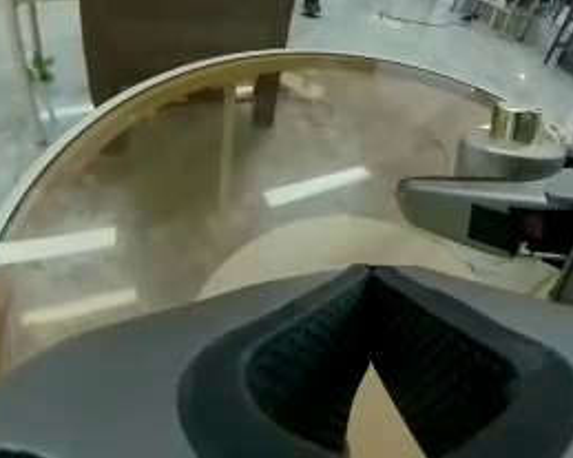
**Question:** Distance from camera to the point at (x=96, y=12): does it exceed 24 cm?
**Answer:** yep

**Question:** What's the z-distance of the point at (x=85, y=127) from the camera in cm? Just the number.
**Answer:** 22.9

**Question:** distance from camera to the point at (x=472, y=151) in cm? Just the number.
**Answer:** 17.0

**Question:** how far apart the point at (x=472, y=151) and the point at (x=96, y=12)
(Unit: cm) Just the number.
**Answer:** 66.9

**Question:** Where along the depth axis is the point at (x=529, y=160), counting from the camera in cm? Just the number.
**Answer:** 14.7

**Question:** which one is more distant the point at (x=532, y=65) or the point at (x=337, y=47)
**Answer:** point at (x=532, y=65)

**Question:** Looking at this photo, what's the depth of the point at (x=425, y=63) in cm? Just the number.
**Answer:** 146.2

